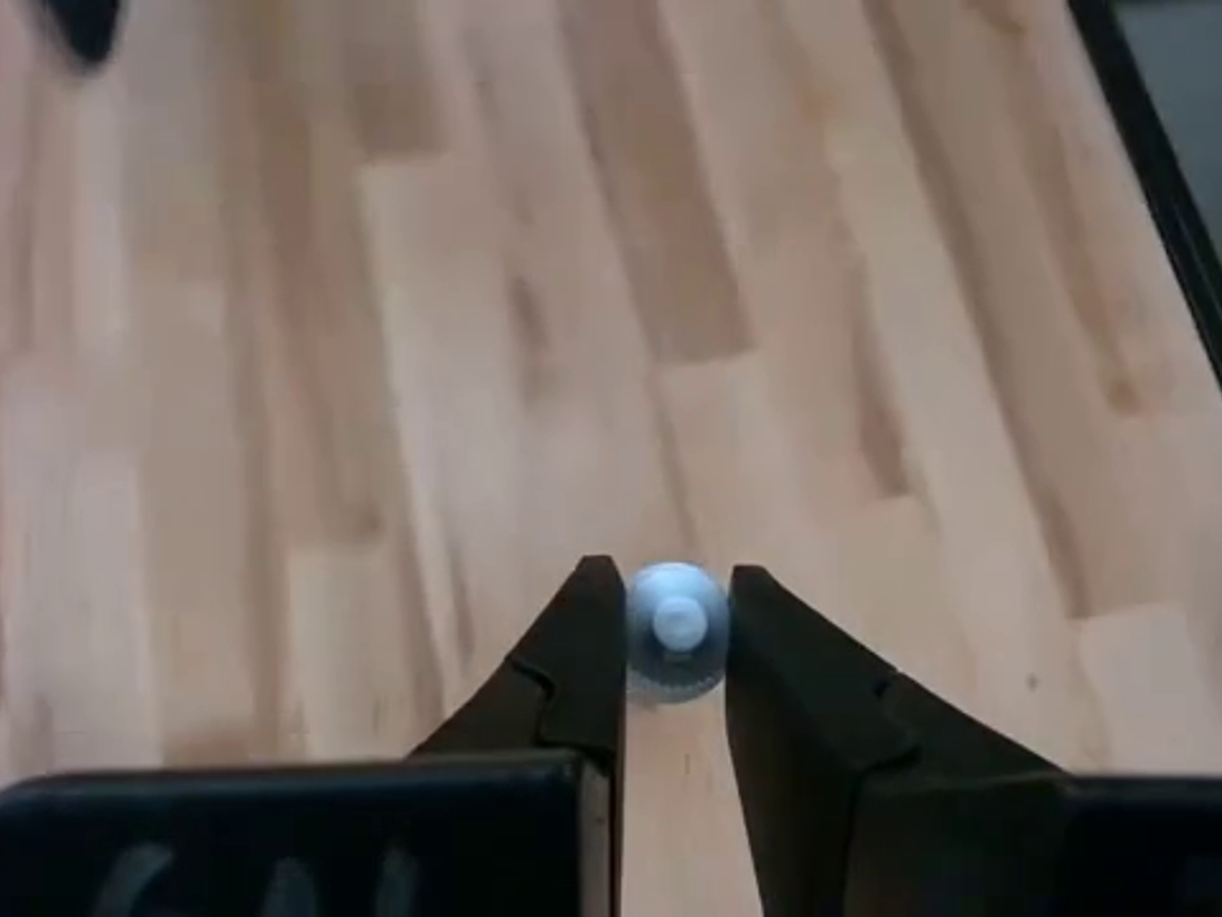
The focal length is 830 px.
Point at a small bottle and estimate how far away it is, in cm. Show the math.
Position in the image: (675, 594)
Endpoints: (678, 564), (678, 701)
Apparent size = 701 - 564 = 137 px
True size ≈ 1.7 cm
Depth = focal length * true size / apparent size = 830 * 1.7 / 137 = 10.3 cm
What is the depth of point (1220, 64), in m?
0.364
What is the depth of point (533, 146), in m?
0.324
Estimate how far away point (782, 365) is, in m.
0.309
